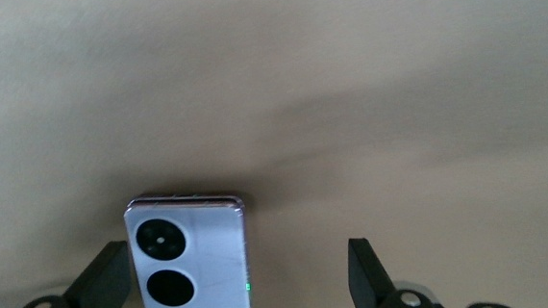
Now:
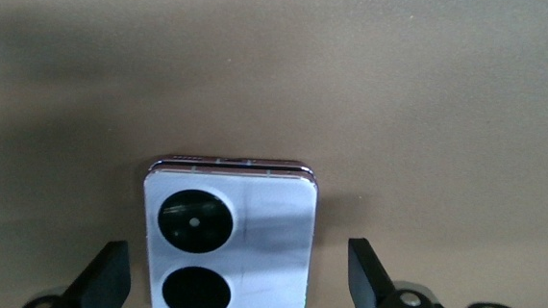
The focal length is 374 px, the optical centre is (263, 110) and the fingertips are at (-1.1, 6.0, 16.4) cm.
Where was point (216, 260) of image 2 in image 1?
[180, 265]
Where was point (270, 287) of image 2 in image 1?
[220, 281]
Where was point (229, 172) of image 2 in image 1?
[180, 205]
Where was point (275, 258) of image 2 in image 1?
[220, 261]
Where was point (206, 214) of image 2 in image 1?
[167, 234]
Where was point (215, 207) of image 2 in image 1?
[172, 229]
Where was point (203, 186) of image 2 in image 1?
[162, 216]
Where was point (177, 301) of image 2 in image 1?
[158, 294]
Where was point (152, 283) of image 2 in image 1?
[140, 282]
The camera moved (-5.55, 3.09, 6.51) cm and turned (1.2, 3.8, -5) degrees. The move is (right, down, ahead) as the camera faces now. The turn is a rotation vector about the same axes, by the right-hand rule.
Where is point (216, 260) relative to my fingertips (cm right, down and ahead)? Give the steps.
Match in image 1: (180, 265)
Lens distortion: small
Corrected for the turn = (180, 265) rotated by (-1.2, -3.8, 5) degrees = (139, 268)
Disparity in x = 139 - 216 = -77 px
Pixels from centre = 139 - 263 = -124 px
Depth = (focal length * move right - pixels from centre * move ahead) / disparity = (374 * (-5.55) - (-124) * 6.51) / (-77) = (-2075.7 - (-807.24)) / (-77) = -1268.46 / (-77) = 16.5 cm
Right of the camera = (x - centre x) * depth / focal length = (216 - 263) * 16.5 / 374 = -2.1 cm
Down from the camera = (y - centre y) * depth / focal length = (260 - 110) * 16.5 / 374 = 6.6 cm
From the fingertips = (right, down, depth) - fingertips = (-2.1, 6.6, 16.5) - (-1.1, 6.0, 16.4) = (-1.0, 0.6, 0.1) cm
Between the fingers? yes
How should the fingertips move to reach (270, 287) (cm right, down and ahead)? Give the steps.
Match in image 1: (220, 281)
Lens distortion: small
Corrected for the turn = (220, 281) rotated by (-1.2, -3.8, 5) degrees = (179, 287)
Disparity in x = 179 - 270 = -91 px
Pixels from centre = 179 - 263 = -84 px
Depth = (focal length * move right - pixels from centre * move ahead) / disparity = (374 * (-5.55) - (-84) * 6.51) / (-91) = (-2075.7 - (-546.84)) / (-91) = -1528.86 / (-91) = 16.8 cm
Right of the camera = (x - centre x) * depth / focal length = (270 - 263) * 16.8 / 374 = 0.3 cm
Down from the camera = (y - centre y) * depth / focal length = (287 - 110) * 16.8 / 374 = 8.0 cm
From the fingertips = (right, down, depth) - fingertips = (0.3, 8.0, 16.8) - (-1.1, 6.0, 16.4) = (1.4, 2.0, 0.4) cm
Between the fingers? no
